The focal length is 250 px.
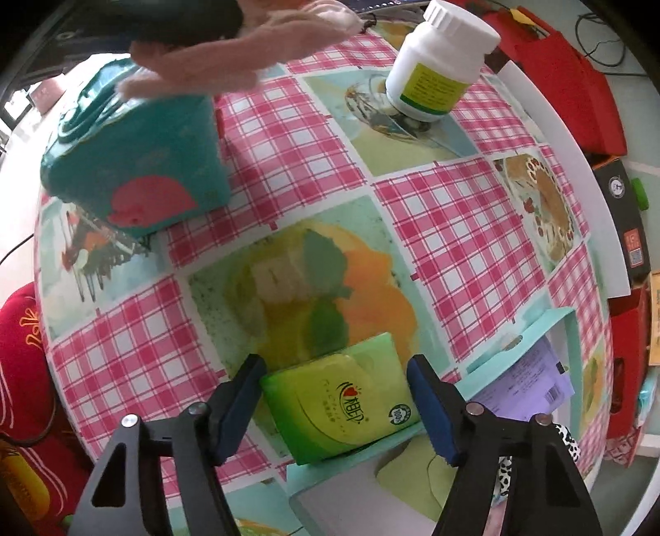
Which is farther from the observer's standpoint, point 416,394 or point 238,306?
point 238,306

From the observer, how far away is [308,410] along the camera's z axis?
97 mm

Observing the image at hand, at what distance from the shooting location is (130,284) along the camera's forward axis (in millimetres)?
112

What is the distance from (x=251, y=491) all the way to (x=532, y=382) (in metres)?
0.189

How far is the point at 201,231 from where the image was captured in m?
0.124

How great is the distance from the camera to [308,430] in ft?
0.314

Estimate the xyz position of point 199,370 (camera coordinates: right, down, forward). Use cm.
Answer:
(-7.1, 4.2, 11.5)

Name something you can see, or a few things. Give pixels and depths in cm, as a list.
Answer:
- green tissue pack (342, 396): 9.9 cm
- teal box (136, 164): 5.8 cm
- tray (548, 325): 12.2 cm

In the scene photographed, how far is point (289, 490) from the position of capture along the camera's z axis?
0.279 feet

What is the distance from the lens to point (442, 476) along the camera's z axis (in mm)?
119

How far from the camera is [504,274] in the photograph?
0.155 meters

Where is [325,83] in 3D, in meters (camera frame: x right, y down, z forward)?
(-0.007, -0.163, 0.150)

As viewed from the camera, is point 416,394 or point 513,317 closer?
point 416,394

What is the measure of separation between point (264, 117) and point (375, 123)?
0.079 metres

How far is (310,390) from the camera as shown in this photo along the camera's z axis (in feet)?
0.323

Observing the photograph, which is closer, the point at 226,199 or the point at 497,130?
the point at 226,199

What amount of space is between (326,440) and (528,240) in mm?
208

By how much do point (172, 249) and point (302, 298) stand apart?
0.080 m
